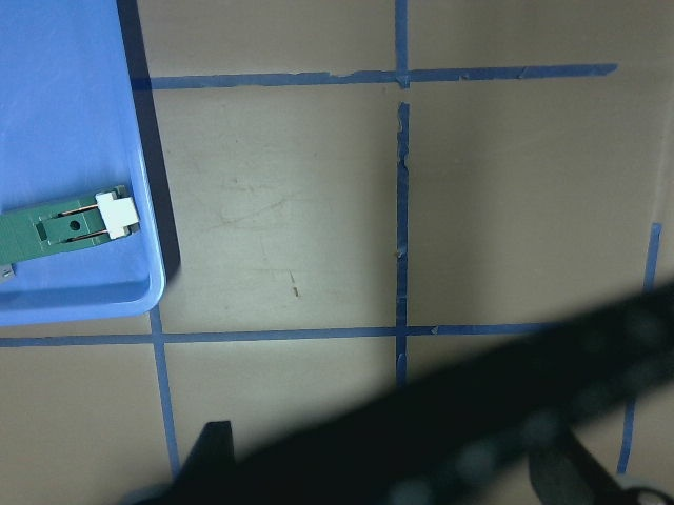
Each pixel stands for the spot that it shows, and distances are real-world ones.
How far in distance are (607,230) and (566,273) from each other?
5.4cm

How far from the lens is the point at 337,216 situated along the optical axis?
1.488ft

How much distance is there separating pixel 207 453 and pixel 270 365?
39.1 centimetres

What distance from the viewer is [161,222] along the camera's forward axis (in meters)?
0.453

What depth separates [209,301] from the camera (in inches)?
18.69

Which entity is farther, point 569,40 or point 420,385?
point 420,385

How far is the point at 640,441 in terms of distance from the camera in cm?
52.3

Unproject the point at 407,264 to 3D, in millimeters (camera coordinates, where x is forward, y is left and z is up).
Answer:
(467, -64, -10)

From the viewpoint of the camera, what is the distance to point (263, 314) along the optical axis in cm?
47.9

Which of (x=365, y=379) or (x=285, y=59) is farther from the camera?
(x=365, y=379)

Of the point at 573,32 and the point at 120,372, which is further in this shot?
the point at 120,372

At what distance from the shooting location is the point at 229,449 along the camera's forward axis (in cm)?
11.5

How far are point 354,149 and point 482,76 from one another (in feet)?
0.417

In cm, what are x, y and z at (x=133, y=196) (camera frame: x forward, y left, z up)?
(44.0, 18.6, 5.3)

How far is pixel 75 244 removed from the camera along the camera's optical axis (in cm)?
41.2

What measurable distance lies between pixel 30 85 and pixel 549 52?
1.465 ft

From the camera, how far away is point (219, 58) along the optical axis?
16.37 inches

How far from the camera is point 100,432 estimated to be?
513mm

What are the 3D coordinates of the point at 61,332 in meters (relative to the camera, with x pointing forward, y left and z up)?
(0.482, 0.275, -0.078)

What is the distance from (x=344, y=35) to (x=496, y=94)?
0.141 meters

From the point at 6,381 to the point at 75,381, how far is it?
7.0 centimetres
